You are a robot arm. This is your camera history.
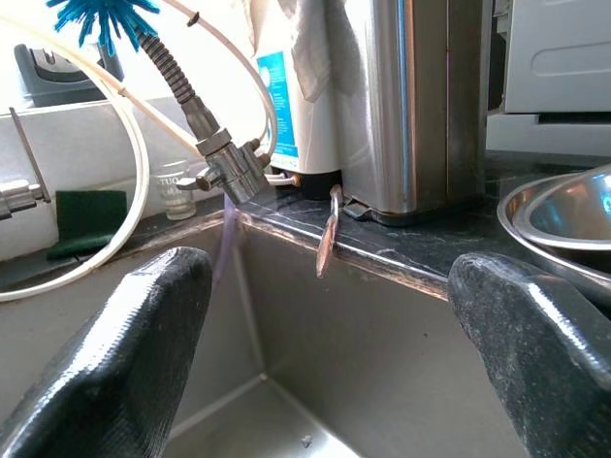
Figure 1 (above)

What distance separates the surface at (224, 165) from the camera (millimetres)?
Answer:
Approximately 270 millimetres
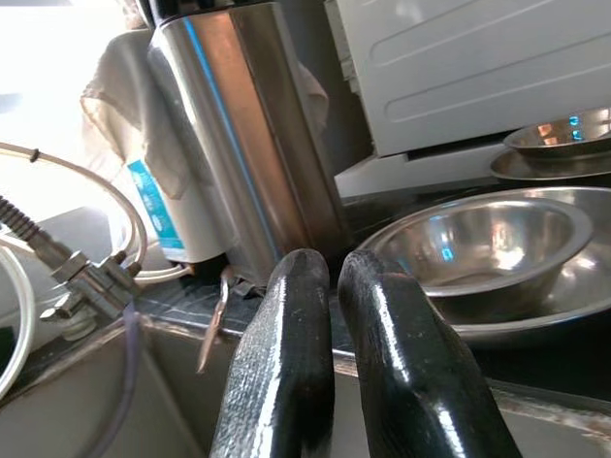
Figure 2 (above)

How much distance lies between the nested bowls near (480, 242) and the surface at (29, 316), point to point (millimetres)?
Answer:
Approximately 411 millimetres
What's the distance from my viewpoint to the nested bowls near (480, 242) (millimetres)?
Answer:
Approximately 265 millimetres
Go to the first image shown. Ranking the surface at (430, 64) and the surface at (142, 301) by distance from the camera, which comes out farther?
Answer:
The surface at (430, 64)
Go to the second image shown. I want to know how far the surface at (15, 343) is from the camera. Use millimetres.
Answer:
Approximately 377 millimetres
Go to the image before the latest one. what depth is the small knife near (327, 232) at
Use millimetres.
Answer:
Approximately 322 millimetres
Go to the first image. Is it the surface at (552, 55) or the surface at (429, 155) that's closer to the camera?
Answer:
The surface at (429, 155)
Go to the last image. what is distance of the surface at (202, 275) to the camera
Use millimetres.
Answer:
Approximately 451 millimetres
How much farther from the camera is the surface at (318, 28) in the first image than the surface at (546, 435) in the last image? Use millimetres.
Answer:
175 millimetres
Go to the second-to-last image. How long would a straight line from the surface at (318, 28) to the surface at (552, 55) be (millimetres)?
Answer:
Approximately 357 millimetres
